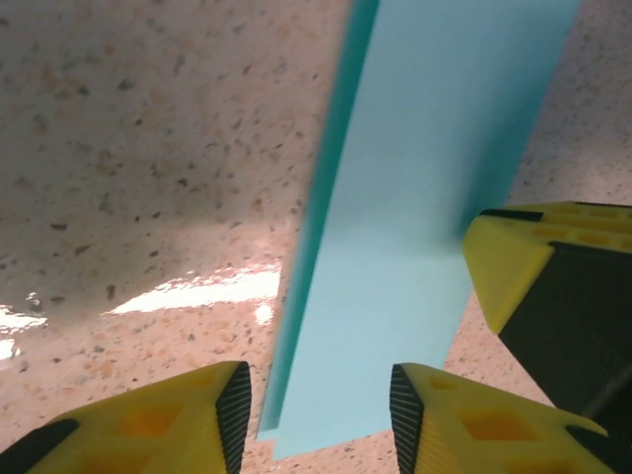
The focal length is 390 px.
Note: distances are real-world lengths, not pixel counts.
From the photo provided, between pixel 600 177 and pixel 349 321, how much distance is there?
172 mm

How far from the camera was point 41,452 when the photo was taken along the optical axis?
56 mm

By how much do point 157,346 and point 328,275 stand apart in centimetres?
6.1

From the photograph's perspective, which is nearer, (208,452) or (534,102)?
(208,452)

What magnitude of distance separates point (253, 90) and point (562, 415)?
0.10m

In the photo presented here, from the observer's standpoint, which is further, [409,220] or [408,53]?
[409,220]

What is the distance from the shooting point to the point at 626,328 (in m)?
0.10

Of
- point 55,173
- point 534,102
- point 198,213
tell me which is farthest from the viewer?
point 534,102

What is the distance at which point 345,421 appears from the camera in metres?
0.18

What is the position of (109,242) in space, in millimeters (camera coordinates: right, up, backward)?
(-54, -1, -101)

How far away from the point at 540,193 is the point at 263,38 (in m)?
0.16

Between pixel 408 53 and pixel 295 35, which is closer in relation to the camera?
pixel 295 35

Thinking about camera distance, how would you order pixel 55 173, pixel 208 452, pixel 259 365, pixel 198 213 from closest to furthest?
pixel 208 452 → pixel 55 173 → pixel 198 213 → pixel 259 365

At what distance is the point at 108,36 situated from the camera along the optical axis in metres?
0.09

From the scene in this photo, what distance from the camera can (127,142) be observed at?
9.5cm

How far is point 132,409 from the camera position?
0.07m

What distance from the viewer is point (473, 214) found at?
0.17 m

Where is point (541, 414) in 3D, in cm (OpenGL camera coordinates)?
(3.8, -3.0, -6.5)

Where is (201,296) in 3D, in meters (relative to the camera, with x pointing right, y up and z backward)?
(-0.035, -0.018, -0.120)

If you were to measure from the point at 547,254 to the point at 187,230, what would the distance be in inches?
4.05

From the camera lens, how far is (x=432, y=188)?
0.15 metres

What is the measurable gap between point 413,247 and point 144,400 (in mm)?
117

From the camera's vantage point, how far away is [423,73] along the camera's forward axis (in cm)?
13.3
